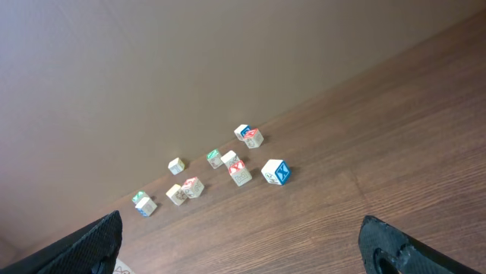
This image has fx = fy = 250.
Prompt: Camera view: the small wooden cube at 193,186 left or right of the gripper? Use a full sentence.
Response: Horizontally, the small wooden cube at 193,186 is offset from the gripper to the left.

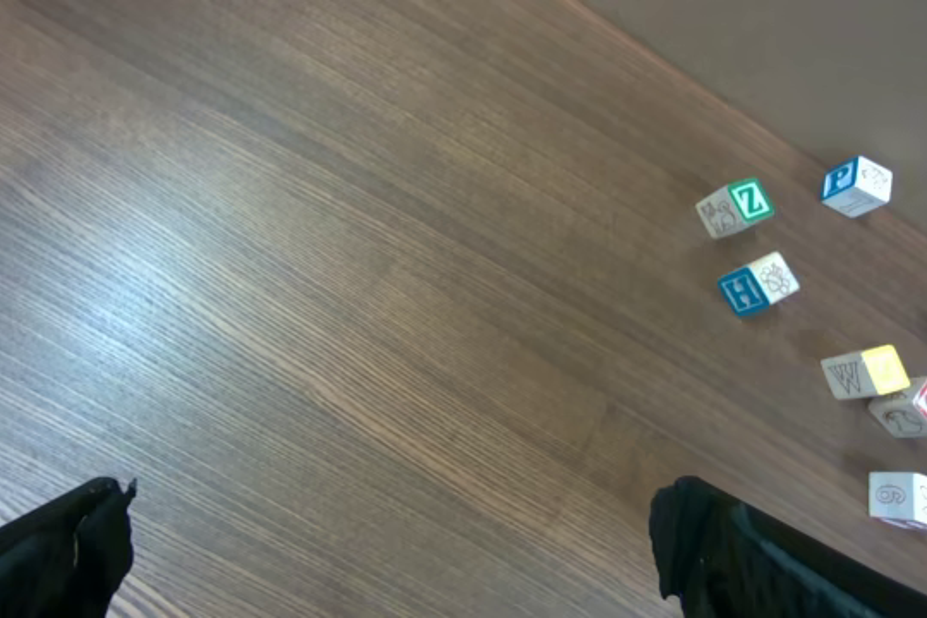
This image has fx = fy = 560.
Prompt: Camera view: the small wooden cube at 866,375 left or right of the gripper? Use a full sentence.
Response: Horizontally, the small wooden cube at 866,375 is offset from the gripper to the right.

